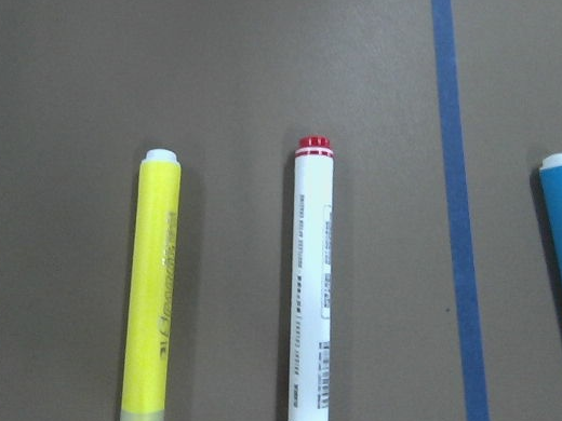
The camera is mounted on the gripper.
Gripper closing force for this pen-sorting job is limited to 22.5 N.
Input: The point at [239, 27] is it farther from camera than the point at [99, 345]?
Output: Yes.
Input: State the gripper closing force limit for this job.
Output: The gripper closing force is limited to 22.5 N.
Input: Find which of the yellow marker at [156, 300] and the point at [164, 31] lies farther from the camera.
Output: point at [164, 31]
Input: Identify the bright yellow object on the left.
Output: It is a yellow marker pen.
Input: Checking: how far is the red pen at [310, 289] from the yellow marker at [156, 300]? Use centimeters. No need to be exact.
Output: 6
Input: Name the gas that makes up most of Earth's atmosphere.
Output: Nitrogen
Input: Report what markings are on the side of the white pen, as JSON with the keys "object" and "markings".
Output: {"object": "white pen", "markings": "small dark printed text and a barcode"}
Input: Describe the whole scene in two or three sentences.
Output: Several marker-like pens lie on a plain grey-brown surface, roughly parallel to one another. One is yellow, one is white with a red end, and a blue one is partly cut off at the right edge. A blue stripe runs down the surface between the white pen and the blue one.
